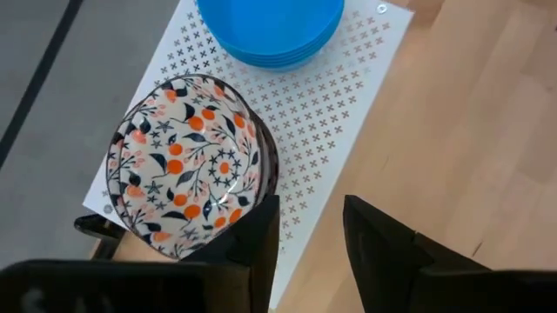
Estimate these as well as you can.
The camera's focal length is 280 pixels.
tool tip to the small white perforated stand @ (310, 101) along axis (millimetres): 184
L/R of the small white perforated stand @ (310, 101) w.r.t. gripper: right
